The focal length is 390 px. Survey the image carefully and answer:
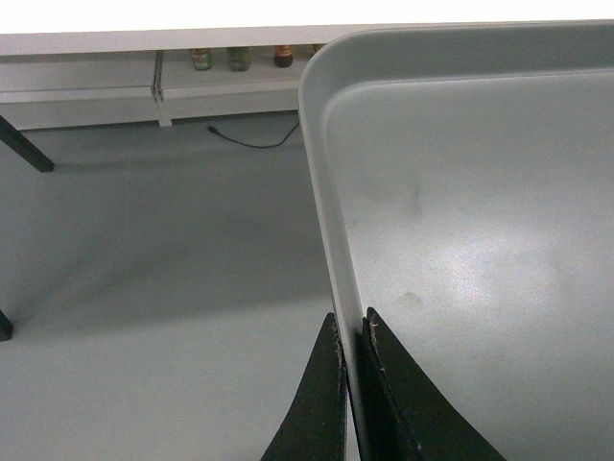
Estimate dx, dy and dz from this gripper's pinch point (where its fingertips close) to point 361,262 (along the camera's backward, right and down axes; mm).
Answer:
(-9, 5, -16)

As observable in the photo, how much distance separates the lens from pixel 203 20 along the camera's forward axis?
0.388 metres

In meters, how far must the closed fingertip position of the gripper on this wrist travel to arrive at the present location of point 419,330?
0.019

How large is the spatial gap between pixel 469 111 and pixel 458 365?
0.093 meters

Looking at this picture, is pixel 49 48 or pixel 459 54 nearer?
pixel 459 54

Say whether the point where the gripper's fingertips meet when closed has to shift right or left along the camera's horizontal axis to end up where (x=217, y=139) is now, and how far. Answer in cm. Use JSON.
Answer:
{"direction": "left", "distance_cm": 34.5}

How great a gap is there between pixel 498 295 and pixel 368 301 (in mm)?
37

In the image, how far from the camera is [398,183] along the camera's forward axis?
0.125 meters

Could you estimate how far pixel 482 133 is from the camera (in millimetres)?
138

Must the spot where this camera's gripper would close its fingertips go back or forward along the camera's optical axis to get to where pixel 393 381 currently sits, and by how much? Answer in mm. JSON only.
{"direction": "back", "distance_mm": 28}

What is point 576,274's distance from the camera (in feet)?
0.382

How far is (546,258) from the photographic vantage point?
0.367 ft

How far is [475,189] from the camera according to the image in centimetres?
12.5

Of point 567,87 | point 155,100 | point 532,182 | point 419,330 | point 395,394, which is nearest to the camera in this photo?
point 395,394

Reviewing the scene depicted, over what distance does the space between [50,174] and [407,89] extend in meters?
1.385

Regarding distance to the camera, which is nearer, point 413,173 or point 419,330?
point 419,330

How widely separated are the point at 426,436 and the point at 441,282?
5.2 centimetres

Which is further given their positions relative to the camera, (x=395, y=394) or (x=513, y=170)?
(x=513, y=170)

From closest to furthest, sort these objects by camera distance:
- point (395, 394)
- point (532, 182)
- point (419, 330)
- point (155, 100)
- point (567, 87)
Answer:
point (395, 394) < point (419, 330) < point (532, 182) < point (567, 87) < point (155, 100)

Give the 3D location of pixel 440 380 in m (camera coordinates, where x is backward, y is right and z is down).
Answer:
(-0.094, 0.031, 0.035)

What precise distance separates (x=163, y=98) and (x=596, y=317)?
1.375 m

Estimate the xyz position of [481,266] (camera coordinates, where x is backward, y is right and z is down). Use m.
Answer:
(-0.109, 0.047, 0.008)

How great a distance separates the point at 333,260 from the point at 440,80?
95 mm

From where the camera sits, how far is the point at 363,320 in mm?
88

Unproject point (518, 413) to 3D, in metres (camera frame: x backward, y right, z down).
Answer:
(-0.100, 0.053, 0.046)

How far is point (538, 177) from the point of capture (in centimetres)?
12.9

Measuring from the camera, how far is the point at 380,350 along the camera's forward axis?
0.079 meters
